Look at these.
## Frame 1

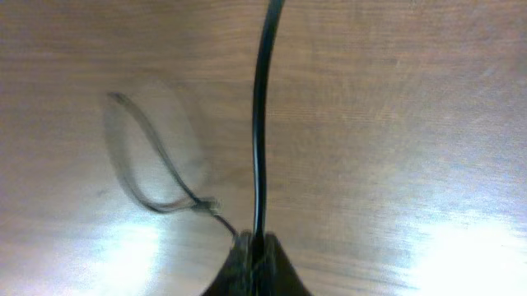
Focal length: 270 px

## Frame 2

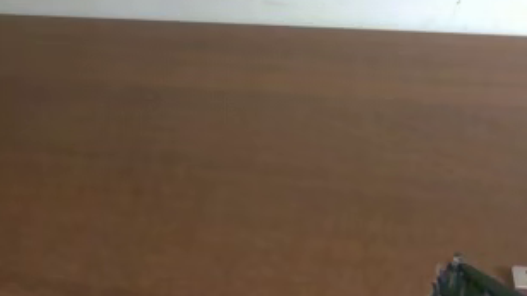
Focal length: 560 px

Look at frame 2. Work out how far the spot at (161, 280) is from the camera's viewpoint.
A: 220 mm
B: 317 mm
B
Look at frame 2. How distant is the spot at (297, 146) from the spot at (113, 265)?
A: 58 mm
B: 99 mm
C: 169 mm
C
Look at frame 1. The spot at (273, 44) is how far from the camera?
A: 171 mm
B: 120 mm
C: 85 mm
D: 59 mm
A
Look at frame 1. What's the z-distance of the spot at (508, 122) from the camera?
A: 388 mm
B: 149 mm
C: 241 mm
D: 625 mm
B
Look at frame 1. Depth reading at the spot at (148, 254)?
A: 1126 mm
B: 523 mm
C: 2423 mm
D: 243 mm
D
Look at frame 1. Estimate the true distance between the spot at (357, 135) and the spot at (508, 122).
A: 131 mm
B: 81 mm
B
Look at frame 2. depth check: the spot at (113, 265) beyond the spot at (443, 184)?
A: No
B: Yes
A
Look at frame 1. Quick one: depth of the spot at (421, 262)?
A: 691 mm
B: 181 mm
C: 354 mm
B
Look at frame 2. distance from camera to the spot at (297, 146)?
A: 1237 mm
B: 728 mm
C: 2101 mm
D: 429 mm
D
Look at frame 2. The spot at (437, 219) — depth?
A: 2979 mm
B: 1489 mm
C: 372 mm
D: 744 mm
C
